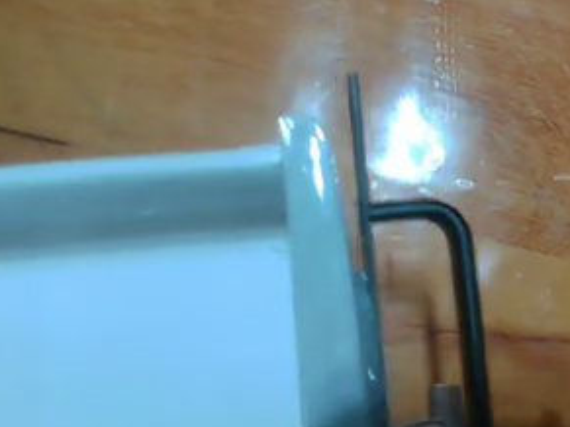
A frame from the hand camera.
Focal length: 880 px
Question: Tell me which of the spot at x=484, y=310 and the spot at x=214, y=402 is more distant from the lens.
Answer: The spot at x=484, y=310.

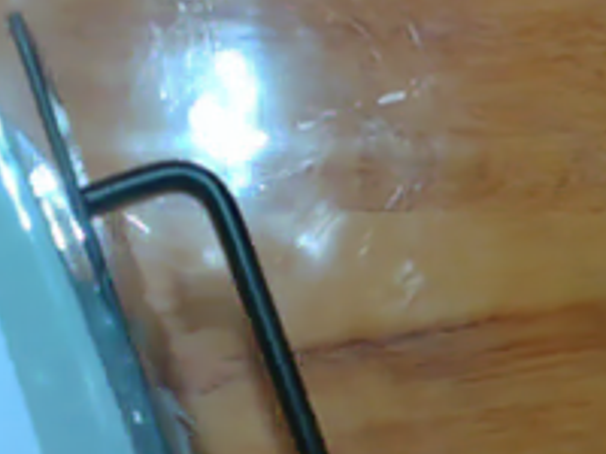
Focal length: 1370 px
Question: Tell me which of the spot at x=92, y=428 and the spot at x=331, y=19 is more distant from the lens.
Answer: The spot at x=331, y=19.

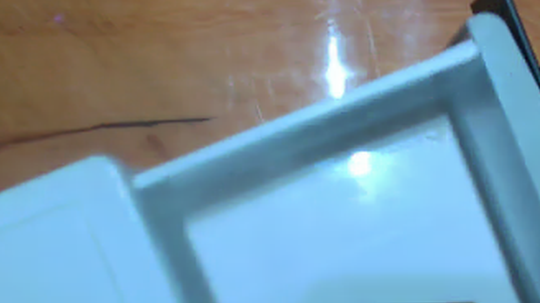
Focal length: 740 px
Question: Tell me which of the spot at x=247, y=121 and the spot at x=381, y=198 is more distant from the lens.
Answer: The spot at x=247, y=121.

